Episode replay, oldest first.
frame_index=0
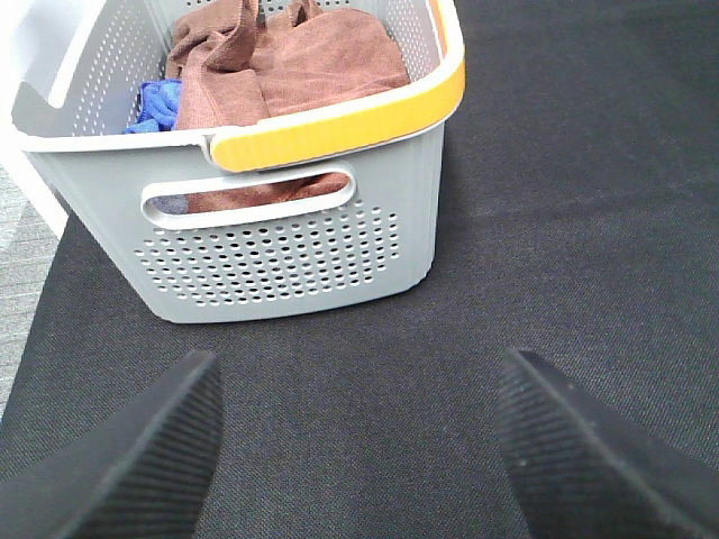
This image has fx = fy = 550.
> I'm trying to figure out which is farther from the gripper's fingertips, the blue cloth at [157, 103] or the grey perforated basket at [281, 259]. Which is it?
the blue cloth
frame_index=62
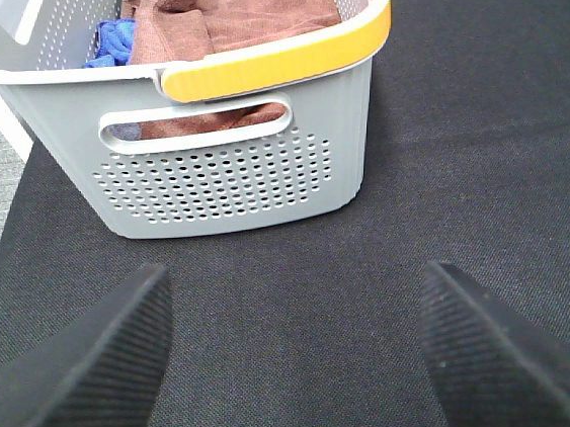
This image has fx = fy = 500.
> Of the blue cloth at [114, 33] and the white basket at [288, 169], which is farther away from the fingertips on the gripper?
the blue cloth
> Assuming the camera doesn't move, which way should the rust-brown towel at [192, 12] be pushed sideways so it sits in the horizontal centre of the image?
right
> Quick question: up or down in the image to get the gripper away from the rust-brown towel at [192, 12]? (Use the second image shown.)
down
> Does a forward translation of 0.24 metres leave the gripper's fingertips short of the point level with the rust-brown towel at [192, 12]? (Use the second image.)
yep
